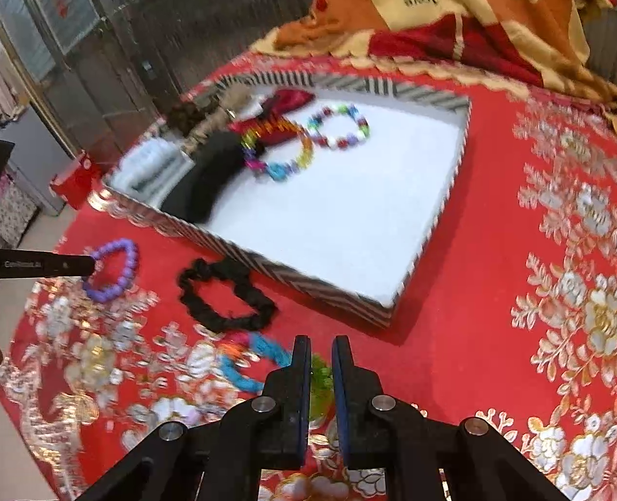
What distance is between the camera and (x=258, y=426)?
6.9 cm

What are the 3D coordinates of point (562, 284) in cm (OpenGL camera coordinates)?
(18.1, -2.1, -15.5)

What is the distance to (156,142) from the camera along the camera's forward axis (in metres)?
0.29

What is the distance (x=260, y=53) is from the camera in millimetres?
494

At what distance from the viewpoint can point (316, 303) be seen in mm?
188

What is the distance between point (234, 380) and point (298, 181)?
0.546 feet

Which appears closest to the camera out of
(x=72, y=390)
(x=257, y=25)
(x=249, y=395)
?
(x=249, y=395)

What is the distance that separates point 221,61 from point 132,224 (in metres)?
0.86

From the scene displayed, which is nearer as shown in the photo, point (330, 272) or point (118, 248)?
point (330, 272)

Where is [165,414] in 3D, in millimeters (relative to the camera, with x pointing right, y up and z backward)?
(-97, -109, -163)

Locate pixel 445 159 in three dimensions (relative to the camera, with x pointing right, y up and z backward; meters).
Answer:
(0.119, 0.081, -0.234)

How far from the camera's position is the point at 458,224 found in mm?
201

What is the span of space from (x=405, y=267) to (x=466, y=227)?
2.42 inches

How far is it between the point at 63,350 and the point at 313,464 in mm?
257

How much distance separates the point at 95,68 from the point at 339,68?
139.9cm

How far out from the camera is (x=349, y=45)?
1.296 ft

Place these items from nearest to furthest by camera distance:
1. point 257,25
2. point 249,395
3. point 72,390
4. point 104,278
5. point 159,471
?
1. point 159,471
2. point 249,395
3. point 72,390
4. point 104,278
5. point 257,25

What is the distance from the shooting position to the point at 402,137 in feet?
0.85

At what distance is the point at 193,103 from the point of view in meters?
0.33

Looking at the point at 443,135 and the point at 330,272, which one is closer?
the point at 330,272

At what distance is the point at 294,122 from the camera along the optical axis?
283 millimetres

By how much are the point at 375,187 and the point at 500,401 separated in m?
0.18
